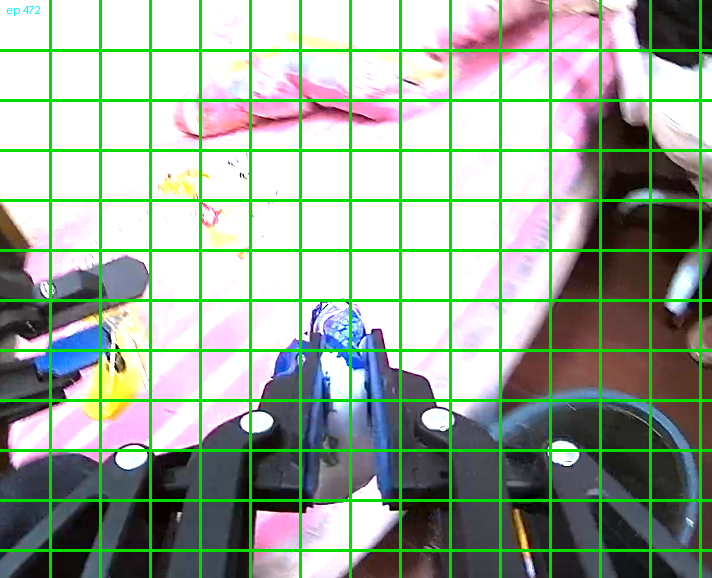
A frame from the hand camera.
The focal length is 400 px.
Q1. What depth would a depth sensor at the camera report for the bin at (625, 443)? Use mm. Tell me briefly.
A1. The bin at (625, 443) is at a depth of 384 millimetres.

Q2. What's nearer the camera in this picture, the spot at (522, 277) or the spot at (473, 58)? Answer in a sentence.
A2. Comparing how far the spot at (522, 277) and the spot at (473, 58) are from the camera, the nearer is the spot at (522, 277).

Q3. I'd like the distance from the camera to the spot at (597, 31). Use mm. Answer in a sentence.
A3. The camera sees the spot at (597, 31) at a depth of 727 millimetres.

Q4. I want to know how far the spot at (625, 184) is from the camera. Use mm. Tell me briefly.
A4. The spot at (625, 184) sits 1015 millimetres from the camera.

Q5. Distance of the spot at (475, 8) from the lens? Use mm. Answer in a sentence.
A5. Looking through the camera, the spot at (475, 8) is about 632 millimetres away.

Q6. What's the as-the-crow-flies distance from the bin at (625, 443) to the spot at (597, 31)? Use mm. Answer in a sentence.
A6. distance from the bin at (625, 443) to the spot at (597, 31) is roughly 938 millimetres

